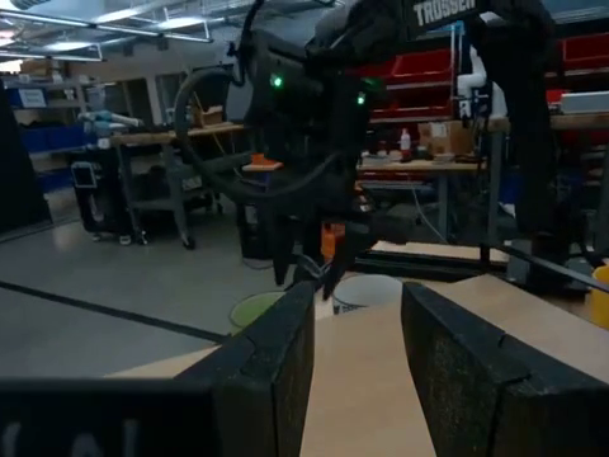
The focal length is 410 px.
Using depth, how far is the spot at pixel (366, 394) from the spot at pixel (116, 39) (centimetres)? 599 centimetres
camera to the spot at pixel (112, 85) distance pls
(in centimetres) 518 centimetres
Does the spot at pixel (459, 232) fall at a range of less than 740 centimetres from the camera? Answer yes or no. yes
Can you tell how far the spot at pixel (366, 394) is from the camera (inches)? 10 inches
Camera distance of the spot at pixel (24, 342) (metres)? 2.39 metres
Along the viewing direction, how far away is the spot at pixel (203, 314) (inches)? 100 inches
